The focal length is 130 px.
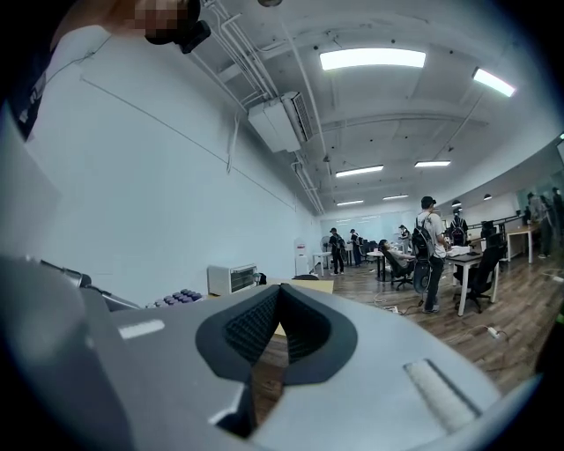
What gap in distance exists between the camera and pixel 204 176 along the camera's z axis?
1.136 meters

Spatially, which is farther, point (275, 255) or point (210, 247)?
point (275, 255)

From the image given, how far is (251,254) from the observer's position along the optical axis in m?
1.698

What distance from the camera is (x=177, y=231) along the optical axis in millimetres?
855

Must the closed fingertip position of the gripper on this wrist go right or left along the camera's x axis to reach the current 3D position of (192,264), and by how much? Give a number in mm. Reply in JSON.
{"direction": "left", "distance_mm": 734}

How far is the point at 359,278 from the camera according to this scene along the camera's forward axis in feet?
11.200

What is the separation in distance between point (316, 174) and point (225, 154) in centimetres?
410.0

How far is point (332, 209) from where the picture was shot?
5.976 meters

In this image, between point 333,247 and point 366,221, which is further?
point 366,221

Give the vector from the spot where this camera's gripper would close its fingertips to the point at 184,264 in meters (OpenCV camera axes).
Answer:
(-0.760, 0.287, 0.759)

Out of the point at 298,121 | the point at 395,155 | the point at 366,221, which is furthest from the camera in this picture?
the point at 366,221

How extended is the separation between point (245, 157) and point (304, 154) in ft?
5.437

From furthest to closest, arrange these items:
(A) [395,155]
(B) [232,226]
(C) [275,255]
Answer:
(A) [395,155], (C) [275,255], (B) [232,226]

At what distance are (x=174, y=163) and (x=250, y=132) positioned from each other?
156.6cm

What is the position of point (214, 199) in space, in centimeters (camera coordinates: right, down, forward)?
(-69.0, -21.3, 123.4)

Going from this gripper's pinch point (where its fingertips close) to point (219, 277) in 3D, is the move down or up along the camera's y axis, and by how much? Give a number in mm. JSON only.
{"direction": "down", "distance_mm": 415}

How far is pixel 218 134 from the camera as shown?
1320 mm

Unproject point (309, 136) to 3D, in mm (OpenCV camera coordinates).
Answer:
(449, -1447, 2052)

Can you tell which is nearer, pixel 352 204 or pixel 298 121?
pixel 298 121

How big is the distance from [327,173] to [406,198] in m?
4.075

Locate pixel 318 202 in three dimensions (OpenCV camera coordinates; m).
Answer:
(1.351, -0.726, 5.029)

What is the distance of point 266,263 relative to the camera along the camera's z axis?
2.006 m

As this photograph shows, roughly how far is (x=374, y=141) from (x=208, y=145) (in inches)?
155.03

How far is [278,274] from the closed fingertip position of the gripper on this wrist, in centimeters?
239.8

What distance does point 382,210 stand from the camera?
5.182 m

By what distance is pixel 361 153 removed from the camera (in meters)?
3.484

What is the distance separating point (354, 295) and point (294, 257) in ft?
5.387
